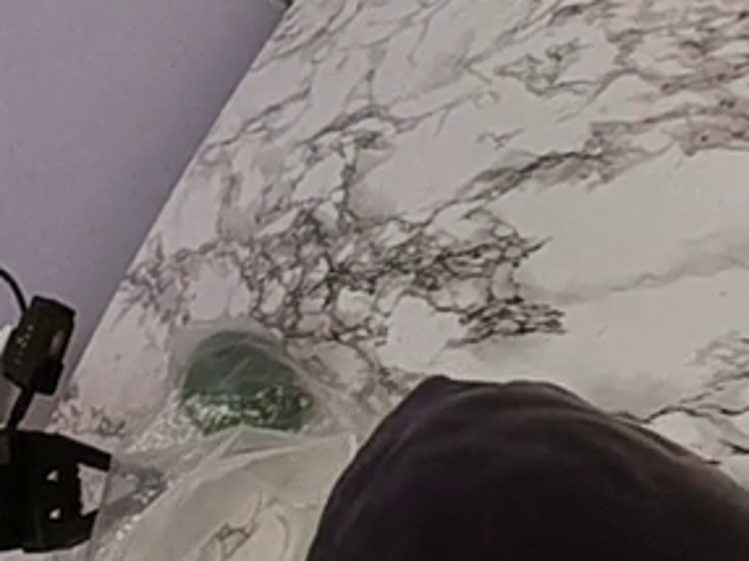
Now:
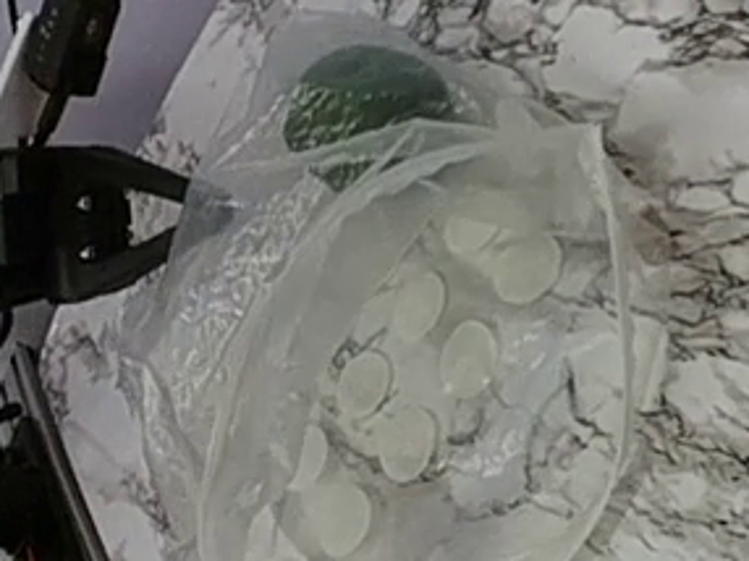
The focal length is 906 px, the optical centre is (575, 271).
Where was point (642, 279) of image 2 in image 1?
hidden
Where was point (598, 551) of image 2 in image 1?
out of view
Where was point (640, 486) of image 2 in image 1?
out of view
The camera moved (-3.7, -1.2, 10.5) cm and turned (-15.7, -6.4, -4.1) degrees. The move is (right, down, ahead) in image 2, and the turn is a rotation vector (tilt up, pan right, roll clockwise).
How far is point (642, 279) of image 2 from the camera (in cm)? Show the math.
Same point in image 1: hidden, so can't triangulate
Depth by eye ≈ 30.1 cm
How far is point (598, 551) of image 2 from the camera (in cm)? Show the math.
Same point in image 1: out of view, so can't triangulate
Depth by eye ≈ 27.3 cm
